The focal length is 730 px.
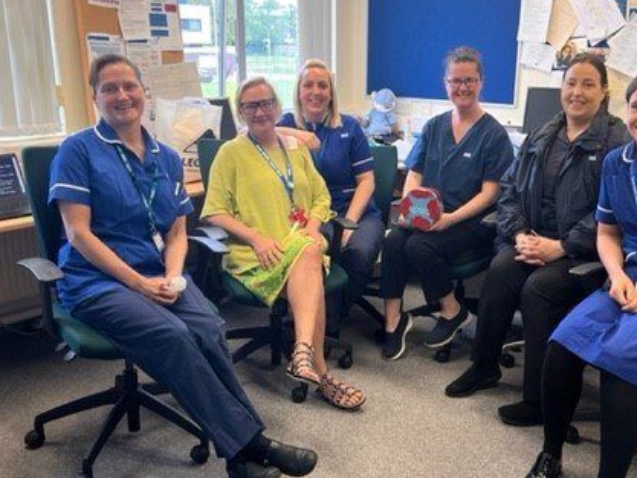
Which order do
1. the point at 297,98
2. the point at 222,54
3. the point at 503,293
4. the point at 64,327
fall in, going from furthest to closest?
1. the point at 222,54
2. the point at 297,98
3. the point at 503,293
4. the point at 64,327

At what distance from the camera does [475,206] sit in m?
2.94

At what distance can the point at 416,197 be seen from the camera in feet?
9.70

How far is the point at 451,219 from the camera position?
294 centimetres

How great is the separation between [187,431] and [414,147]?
61.4 inches

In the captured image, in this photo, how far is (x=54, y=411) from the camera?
2401mm

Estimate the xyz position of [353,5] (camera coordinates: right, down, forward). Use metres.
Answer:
(0.23, -1.52, 4.76)

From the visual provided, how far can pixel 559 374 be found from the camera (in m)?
2.02

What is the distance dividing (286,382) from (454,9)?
260 centimetres

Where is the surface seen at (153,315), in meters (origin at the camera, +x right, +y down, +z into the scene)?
(-0.47, 0.22, 2.12)

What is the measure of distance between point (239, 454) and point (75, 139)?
1.06 meters

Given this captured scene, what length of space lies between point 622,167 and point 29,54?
8.27ft

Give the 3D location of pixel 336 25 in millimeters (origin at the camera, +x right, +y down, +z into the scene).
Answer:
(122, -1373, 4704)

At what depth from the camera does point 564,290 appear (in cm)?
242

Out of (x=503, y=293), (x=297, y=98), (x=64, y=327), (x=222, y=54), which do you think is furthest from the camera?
(x=222, y=54)

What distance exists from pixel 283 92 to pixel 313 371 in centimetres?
255

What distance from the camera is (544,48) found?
3.98 meters

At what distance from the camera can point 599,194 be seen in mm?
2286

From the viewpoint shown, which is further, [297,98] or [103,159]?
[297,98]

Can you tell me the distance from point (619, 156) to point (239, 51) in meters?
2.69

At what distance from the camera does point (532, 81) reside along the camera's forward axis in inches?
161

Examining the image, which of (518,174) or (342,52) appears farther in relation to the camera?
(342,52)

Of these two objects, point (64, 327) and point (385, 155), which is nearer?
point (64, 327)
